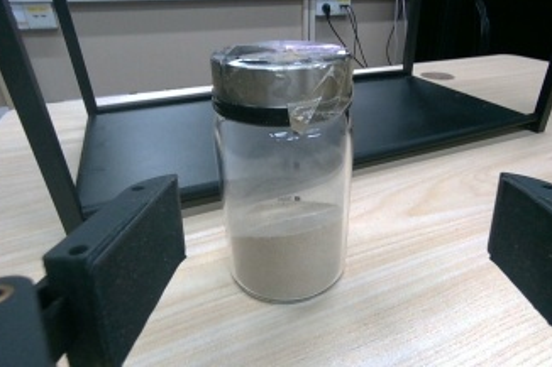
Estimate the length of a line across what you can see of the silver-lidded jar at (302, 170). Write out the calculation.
Physical size ≈ 5.1 cm
Endpoints: (222, 174), (351, 168)
Size in the image = sqrt((351 - 222)^2 + (174 - 168)^2) = 129 px
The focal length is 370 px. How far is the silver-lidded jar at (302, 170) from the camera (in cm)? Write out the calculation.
Depth = focal length * physical size / size in the image = 370 * 5.1 / 129 = 14.6 cm
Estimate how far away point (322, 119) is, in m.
0.13
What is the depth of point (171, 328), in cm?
15.4
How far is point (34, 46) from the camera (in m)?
1.31
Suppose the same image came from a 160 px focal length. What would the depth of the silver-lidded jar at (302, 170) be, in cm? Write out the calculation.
Depth = focal length * physical size / size in the image = 160 * 5.1 / 129 = 6.3 cm
